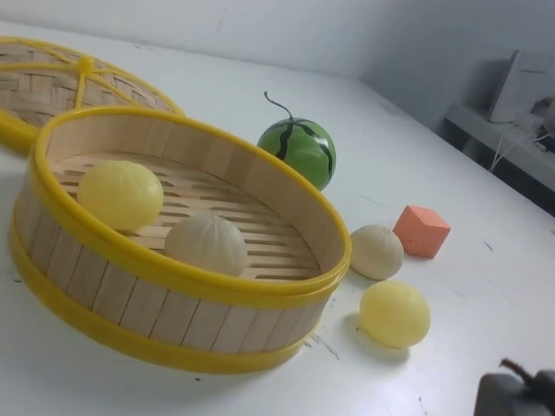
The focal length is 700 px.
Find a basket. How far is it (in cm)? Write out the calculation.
Position in the image: (190, 319)
Edge pixels: (26, 179), (323, 306)
Size in pixels = √((323 − 26)² + (306 − 179)²) = 323 px
Physical size ≈ 19.7 cm
Depth = focal length × physical size / size in pixels = 700 × 19.7 / 323 = 42.7 cm
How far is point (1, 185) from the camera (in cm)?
49.9
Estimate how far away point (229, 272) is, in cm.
42.9
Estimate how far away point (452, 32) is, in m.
1.309
